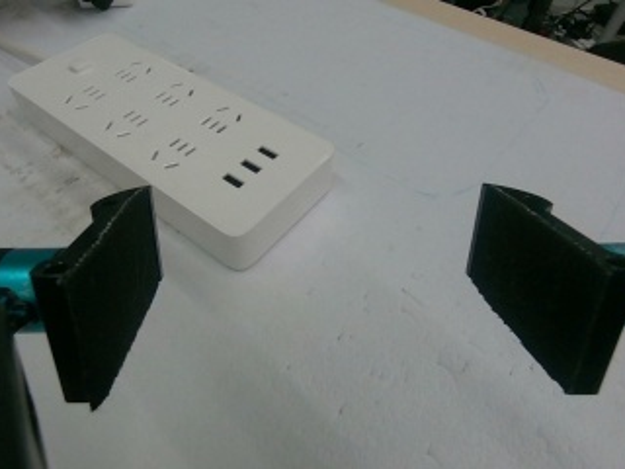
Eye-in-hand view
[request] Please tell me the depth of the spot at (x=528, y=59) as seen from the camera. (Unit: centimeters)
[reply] 36.4 cm.
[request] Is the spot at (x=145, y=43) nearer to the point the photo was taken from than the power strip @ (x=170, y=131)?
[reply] No.
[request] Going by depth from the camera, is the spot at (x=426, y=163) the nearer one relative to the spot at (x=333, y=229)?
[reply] No.
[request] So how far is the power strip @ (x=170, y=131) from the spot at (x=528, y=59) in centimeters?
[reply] 30.1 cm.
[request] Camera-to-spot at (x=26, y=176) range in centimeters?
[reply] 25.3 cm.
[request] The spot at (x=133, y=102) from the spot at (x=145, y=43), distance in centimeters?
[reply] 13.5 cm.
